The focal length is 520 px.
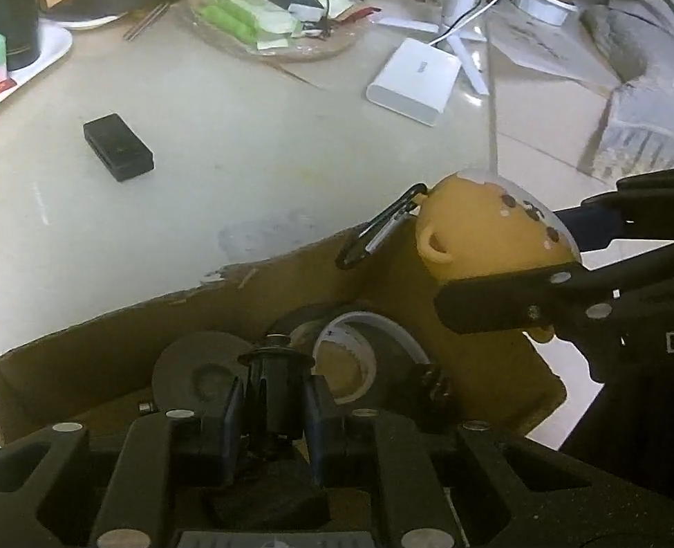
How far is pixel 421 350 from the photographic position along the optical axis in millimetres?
283

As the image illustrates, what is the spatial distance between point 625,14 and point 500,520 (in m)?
2.03

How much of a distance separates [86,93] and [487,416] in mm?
426

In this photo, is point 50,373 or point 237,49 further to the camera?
point 237,49

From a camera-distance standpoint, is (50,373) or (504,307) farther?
(50,373)

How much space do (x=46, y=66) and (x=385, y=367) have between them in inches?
16.19

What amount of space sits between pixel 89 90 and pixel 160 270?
0.23m

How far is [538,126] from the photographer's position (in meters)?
1.35

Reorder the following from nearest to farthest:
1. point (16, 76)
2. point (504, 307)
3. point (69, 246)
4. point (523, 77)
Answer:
1. point (504, 307)
2. point (69, 246)
3. point (16, 76)
4. point (523, 77)

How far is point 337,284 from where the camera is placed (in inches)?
11.60

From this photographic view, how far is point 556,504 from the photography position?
2.70 inches

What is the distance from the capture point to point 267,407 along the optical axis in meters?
0.14

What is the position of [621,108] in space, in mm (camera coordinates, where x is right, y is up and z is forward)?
(808, 451, 1228)

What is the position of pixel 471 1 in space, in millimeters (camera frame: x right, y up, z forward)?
(184, 351, 587)

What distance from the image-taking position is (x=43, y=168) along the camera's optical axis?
13.56 inches

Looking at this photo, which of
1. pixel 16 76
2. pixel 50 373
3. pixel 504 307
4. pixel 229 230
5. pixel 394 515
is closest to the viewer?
pixel 394 515

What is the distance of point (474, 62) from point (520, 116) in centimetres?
79.6

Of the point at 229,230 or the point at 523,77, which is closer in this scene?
the point at 229,230

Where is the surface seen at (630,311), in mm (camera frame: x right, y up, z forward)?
(72, -9, 110)

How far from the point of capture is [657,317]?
0.10m

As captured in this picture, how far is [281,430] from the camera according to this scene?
0.13 meters

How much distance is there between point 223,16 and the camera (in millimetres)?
499

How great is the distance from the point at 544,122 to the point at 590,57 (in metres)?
0.33
